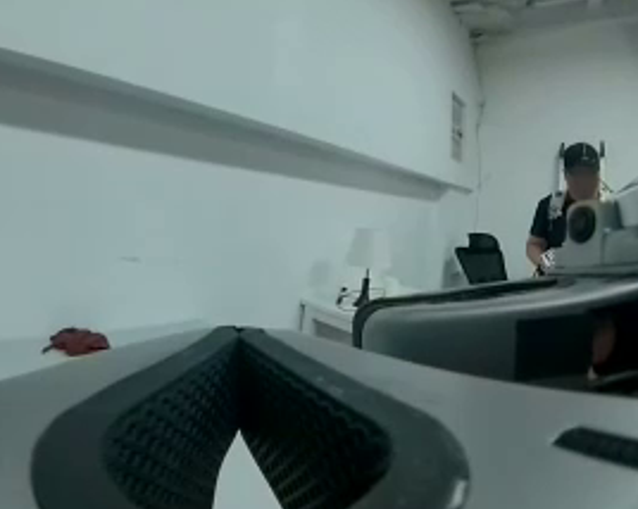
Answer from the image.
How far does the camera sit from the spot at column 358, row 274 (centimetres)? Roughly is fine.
Approximately 192 cm.
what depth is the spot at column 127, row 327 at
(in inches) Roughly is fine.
I'd say 37 in.
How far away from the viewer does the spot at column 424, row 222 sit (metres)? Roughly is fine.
Its depth is about 2.60 m.
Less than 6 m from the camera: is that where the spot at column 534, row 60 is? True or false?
true
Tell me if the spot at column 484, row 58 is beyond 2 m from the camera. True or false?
true
